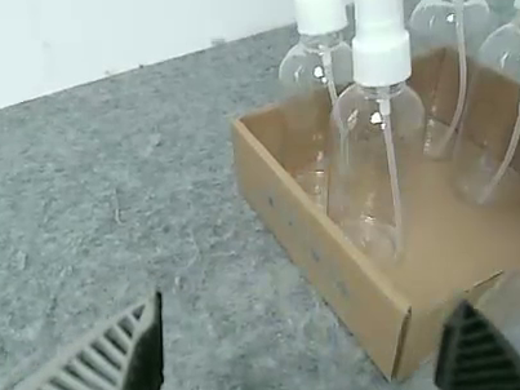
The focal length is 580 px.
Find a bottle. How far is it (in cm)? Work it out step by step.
Location: (376, 133)
Edge pixels: (333, 113), (423, 120)
Apparent size = √((423 - 333)² + (120 - 113)²) = 90 px
Actual size ≈ 3.7 cm
Depth = focal length × actual size / apparent size = 580 × 3.7 / 90 = 23.8 cm
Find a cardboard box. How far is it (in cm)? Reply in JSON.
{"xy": [462, 244], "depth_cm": 27.8}
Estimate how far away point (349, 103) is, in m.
0.24
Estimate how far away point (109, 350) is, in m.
0.10
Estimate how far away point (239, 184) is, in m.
0.31
